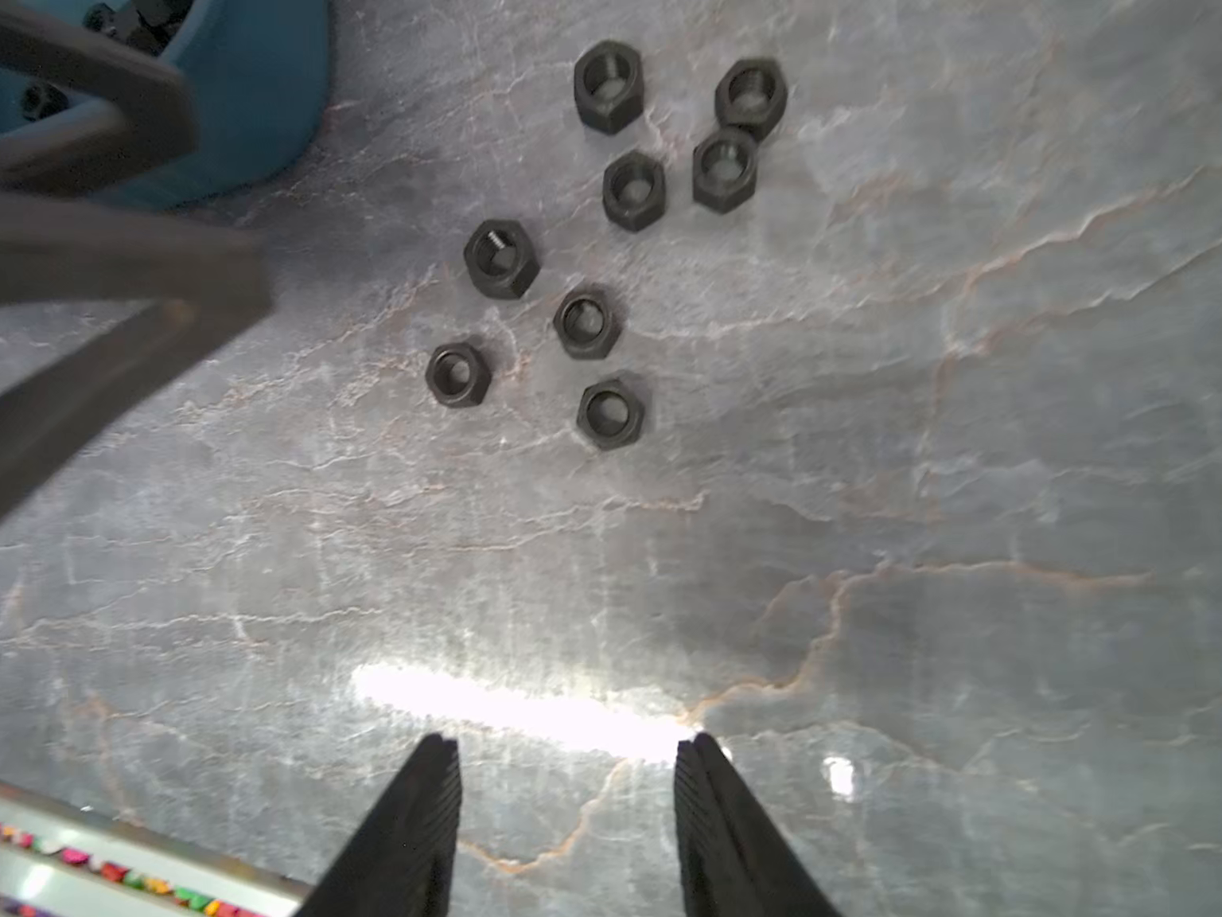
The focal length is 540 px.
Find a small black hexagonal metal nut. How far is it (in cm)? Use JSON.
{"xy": [459, 376], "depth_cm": 20.2}
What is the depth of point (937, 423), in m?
0.166
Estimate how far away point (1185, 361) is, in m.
0.152
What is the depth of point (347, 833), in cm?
20.4
